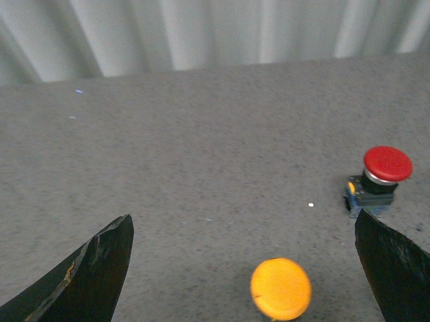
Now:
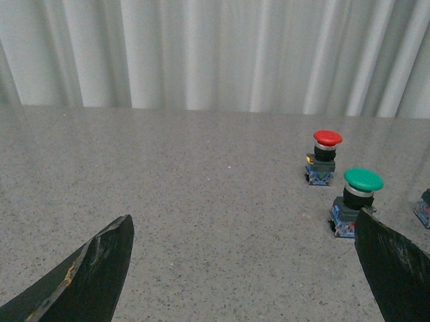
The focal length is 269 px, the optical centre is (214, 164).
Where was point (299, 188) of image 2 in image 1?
[336, 226]
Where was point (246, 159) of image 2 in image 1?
[258, 169]
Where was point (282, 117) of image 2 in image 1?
[305, 69]
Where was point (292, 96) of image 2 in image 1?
[319, 35]
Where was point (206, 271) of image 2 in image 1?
out of view
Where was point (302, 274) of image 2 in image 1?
out of view
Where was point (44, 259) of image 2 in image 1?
out of view
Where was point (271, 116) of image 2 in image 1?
[290, 68]
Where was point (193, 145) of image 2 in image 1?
[185, 146]
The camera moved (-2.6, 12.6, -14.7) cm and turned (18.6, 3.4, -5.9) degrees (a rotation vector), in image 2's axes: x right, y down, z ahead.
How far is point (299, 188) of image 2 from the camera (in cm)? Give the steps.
Same point in image 1: (336, 226)
Lens distortion: small
Without the rotation = (336, 226) rotated by (-18.6, -3.4, 5.9) degrees = (321, 340)
Shift in y = 340 - 188 = 152 px
Pixels from centre = 340 - 164 = 176 px
Depth = (focal length * move down - pixels from centre * move ahead) / shift = (269 * 12.6 - 176 * (-14.7)) / 152 = (3389.4 - (-2587.2)) / 152 = 5976.6 / 152 = 39.3 cm
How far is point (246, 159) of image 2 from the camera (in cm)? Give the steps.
Same point in image 1: (258, 169)
Lens distortion: small
Without the rotation = (258, 169) rotated by (-18.6, -3.4, 5.9) degrees = (238, 264)
Shift in y = 264 - 159 = 105 px
Pixels from centre = 264 - 164 = 100 px
Depth = (focal length * move down - pixels from centre * move ahead) / shift = (269 * 12.6 - 100 * (-14.7)) / 105 = (3389.4 - (-1470)) / 105 = 4859.4 / 105 = 46.3 cm
